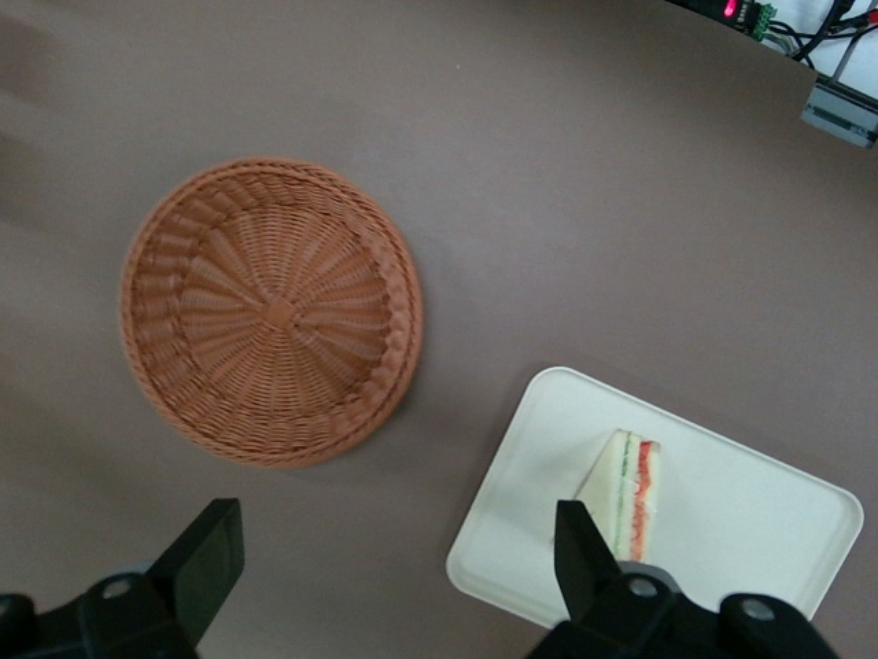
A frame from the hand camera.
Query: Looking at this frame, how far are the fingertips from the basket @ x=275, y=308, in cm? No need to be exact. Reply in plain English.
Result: The basket lies roughly 42 centimetres from the fingertips.
